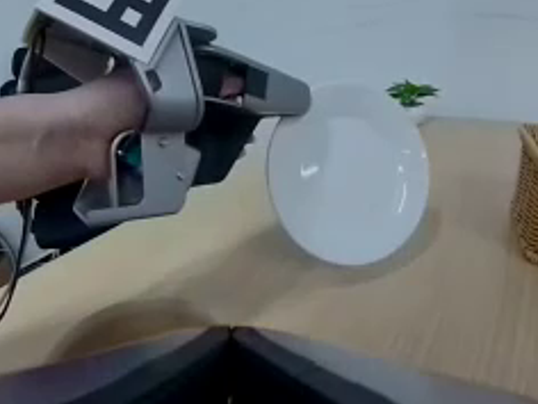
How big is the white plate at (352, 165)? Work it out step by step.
Physical size ~ 14.8 cm
Edges: (347, 85), (347, 263)
Size in pixels = 263 - 85 = 178 px
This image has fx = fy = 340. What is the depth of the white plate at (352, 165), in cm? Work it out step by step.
Distance from the camera = focal length * physical size / size in pixels = 340 * 14.8 / 178 = 28.3 cm
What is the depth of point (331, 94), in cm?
27.2
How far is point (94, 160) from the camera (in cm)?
19.5
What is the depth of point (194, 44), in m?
0.191
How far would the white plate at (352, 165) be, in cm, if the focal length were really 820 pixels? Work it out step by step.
Distance from the camera = focal length * physical size / size in pixels = 820 * 14.8 / 178 = 68.2 cm
